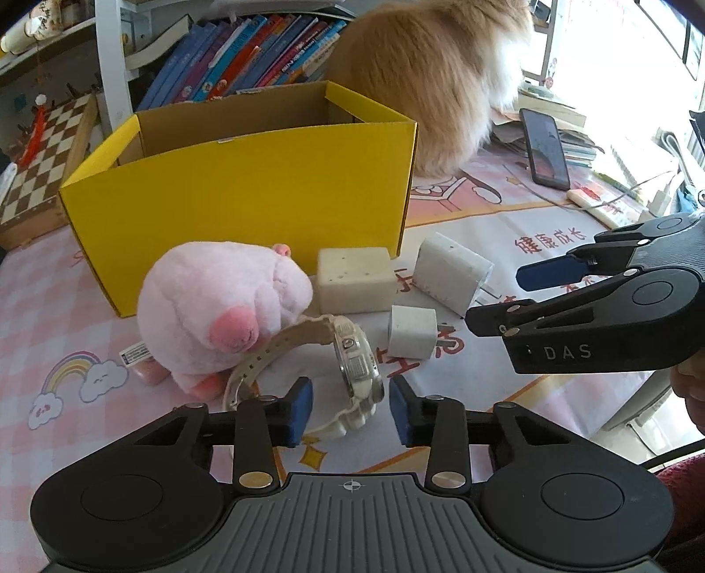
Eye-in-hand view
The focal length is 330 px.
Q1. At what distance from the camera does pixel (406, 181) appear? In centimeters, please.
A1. 22.0 centimeters

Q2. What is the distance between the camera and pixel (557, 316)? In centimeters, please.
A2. 10.9 centimeters

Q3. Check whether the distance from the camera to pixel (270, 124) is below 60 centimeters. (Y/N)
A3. Y

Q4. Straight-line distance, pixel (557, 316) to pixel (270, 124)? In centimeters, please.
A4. 35.4 centimeters

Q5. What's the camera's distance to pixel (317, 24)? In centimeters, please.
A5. 44.8 centimeters

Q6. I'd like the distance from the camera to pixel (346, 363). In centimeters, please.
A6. 15.3 centimeters

